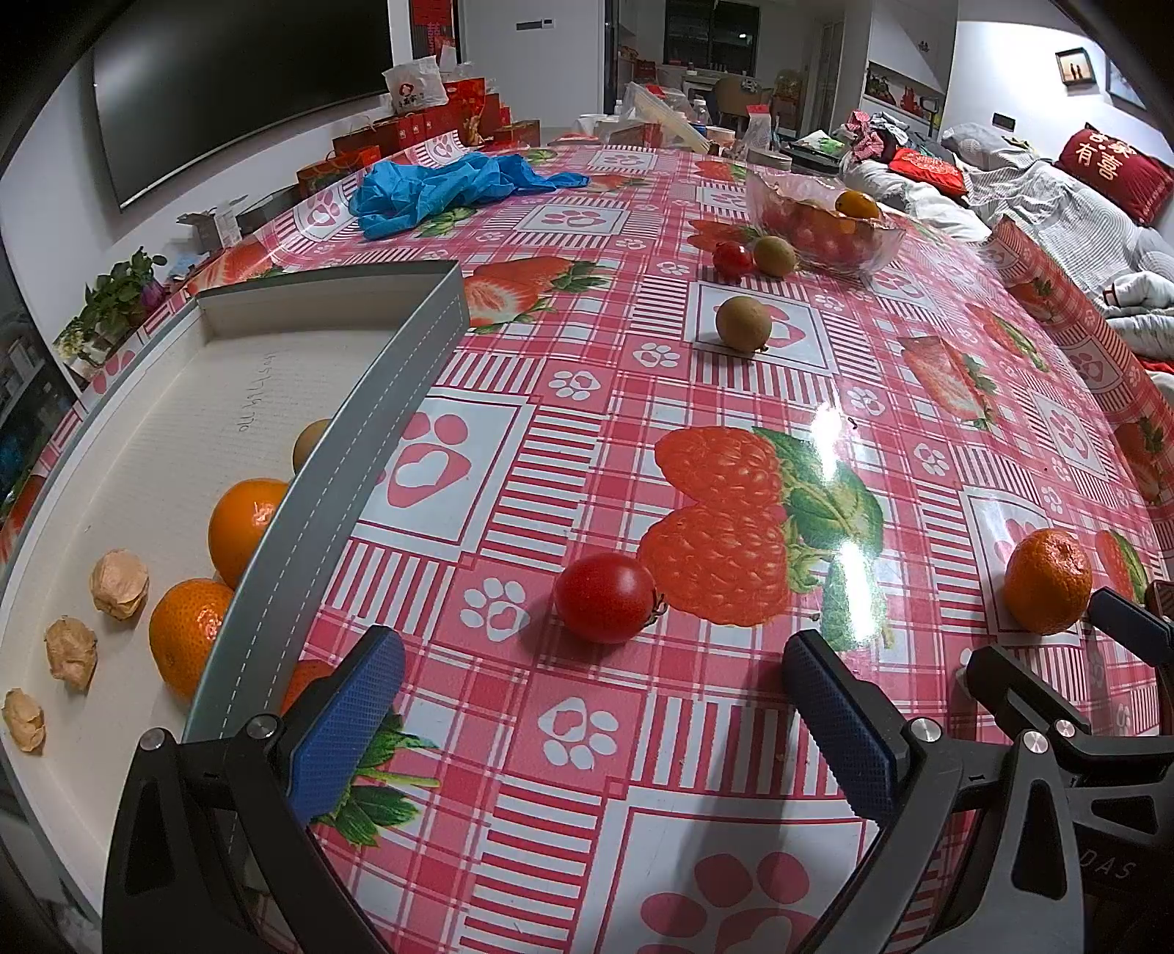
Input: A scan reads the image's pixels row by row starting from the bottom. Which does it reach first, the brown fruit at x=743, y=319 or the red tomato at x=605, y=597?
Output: the red tomato
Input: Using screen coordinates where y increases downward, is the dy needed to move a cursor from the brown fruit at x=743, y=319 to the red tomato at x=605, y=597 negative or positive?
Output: positive
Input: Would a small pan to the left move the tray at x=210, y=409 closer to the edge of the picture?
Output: no
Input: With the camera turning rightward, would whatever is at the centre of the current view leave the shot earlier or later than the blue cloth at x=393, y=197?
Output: later
